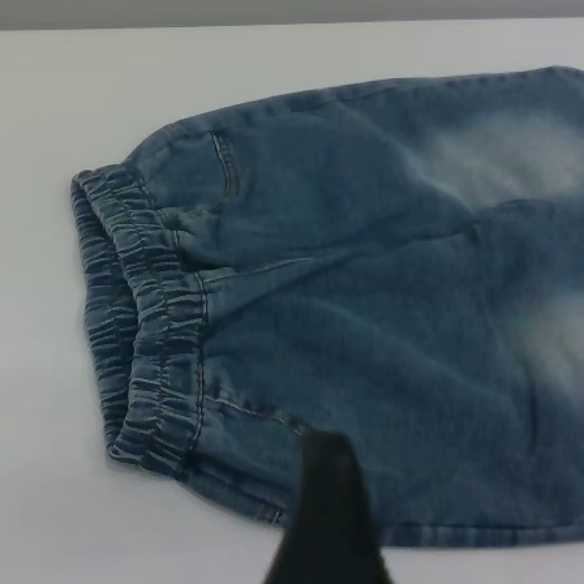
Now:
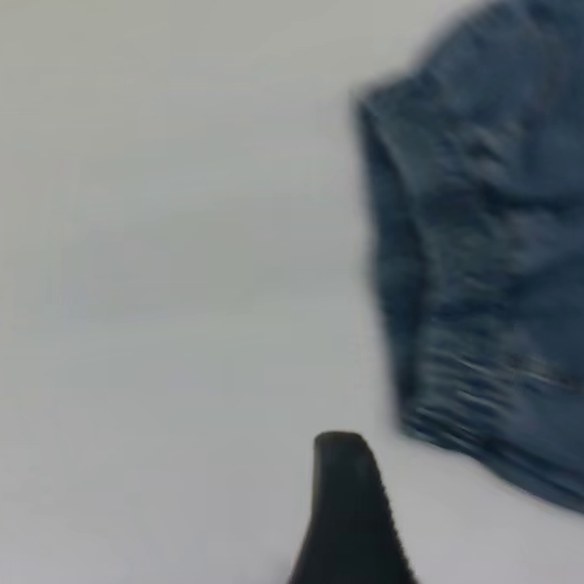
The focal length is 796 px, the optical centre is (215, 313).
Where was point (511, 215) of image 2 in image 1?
[203, 274]
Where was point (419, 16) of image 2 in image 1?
[126, 132]
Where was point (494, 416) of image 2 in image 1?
[192, 433]
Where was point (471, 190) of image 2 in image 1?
[170, 254]
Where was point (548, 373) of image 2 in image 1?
[237, 397]
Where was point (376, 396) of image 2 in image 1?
[86, 433]
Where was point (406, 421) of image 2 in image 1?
[113, 448]
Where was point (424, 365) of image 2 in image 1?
[131, 393]
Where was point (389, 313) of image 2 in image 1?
[99, 357]
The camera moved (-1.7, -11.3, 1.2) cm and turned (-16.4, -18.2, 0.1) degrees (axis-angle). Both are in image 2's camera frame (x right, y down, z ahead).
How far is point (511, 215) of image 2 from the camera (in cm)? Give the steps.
Same point in image 1: (203, 274)
Lens distortion: small
Without the rotation = (203, 274) rotated by (16.4, 18.2, -0.1) degrees = (472, 25)
Shift in y = 25 - 215 = -190 px
Pixels from centre = 25 - 313 = -288 px
Depth = (focal length · move down - pixels from centre · move ahead) / shift = (796 · (-11.3) - (-288) · 1.2) / (-190) = (-8994.8 - (-345.6)) / (-190) = -8649.2 / (-190) = 45.5 cm
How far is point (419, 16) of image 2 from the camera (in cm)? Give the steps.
Same point in image 1: (126, 132)
Lens distortion: small
Without the rotation = (126, 132) rotated by (16.4, 18.2, -0.1) degrees = (387, -139)
Shift in y = -139 - 16 = -155 px
Pixels from centre = -139 - 313 = -452 px
Depth = (focal length · move down - pixels from centre · move ahead) / shift = (796 · (-11.3) - (-452) · 1.2) / (-155) = (-8994.8 - (-542.4)) / (-155) = -8452.4 / (-155) = 54.5 cm
